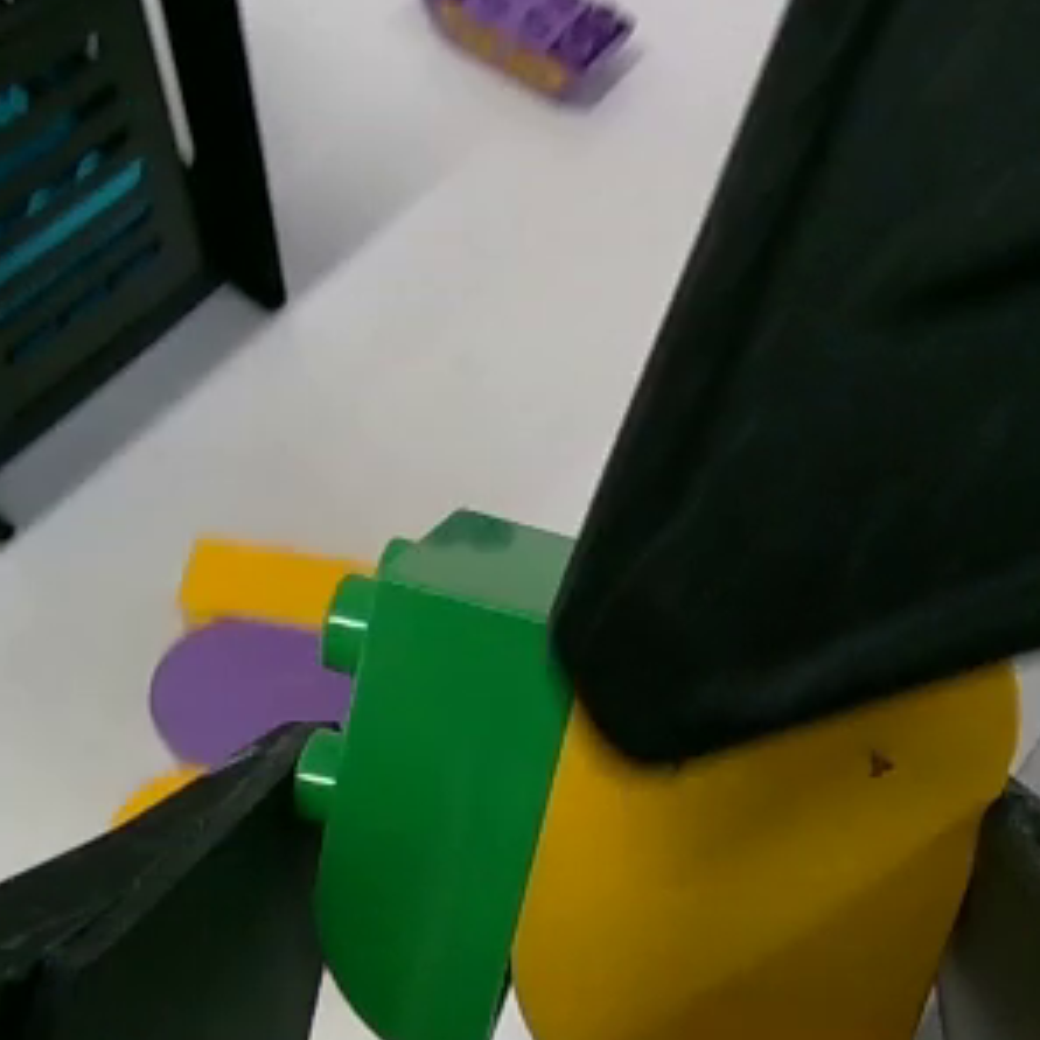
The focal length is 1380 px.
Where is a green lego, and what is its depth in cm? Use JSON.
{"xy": [425, 793], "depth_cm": 12.4}
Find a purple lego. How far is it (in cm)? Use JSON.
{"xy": [527, 22], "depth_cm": 43.2}
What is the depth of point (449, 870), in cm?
12.5
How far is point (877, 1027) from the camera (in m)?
0.126
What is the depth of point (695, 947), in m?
0.123
